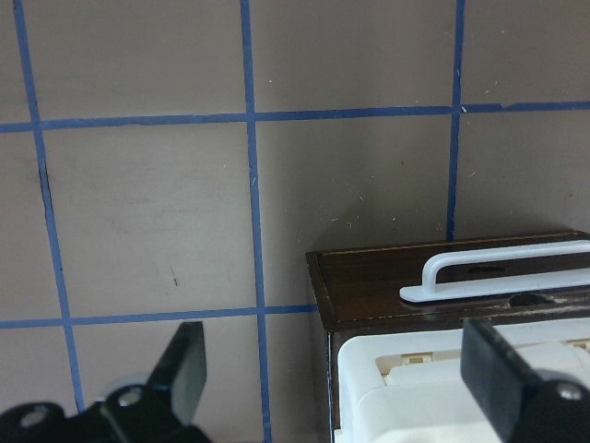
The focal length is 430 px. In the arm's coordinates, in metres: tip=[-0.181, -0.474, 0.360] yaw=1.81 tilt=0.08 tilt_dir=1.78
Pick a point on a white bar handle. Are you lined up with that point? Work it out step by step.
White bar handle: pixel (430, 291)
Spot straight below the gripper: (295, 190)
Offset right in the picture ≈ 0.107 m
Offset up in the picture ≈ -0.065 m
Picture right, in the arm's axes = (cos(yaw), sin(yaw)) = (cos(1.81), sin(1.81)) = (-0.237, 0.972)
Picture up, in the arm's axes = (-sin(yaw), cos(yaw)) = (-0.972, -0.237)
Move = offset right · picture right + offset up · picture up = 0.107 · (-0.237, 0.972) + (-0.065) · (-0.972, -0.237) = (0.038, 0.119) m
Goal = tip + move = (-0.181, -0.474) + (0.038, 0.119) = (-0.143, -0.355) m
Distance to move = √(0.038² + 0.119²) = 0.125 m
Lined up (within 0.02 m)? 0.125 ≥ 0.02, so no
